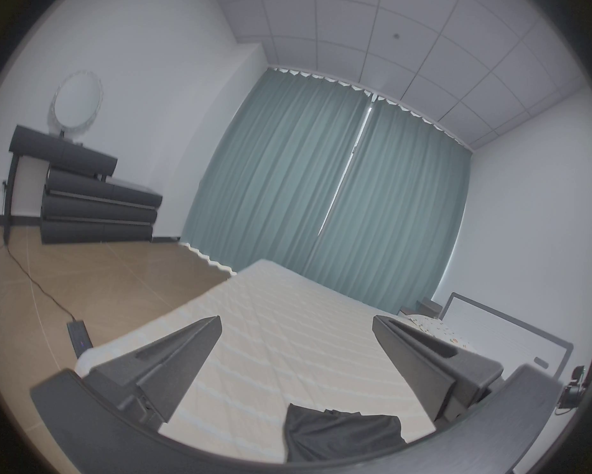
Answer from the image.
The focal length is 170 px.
Estimate the camera's range to the surface at x=189, y=224. Measure in feet. Round it.
=> About 6 feet.
Estimate the camera's range to the surface at x=285, y=190. Measure in feet. Round it.
=> About 6 feet.
Estimate the camera's range to the surface at x=200, y=259. Measure in feet. Round it.
=> About 6 feet.
Estimate the camera's range to the surface at x=377, y=135. Measure in feet. Round it.
=> About 6 feet.
Estimate the camera's range to the surface at x=209, y=237. Measure in feet. Round it.
=> About 6 feet.
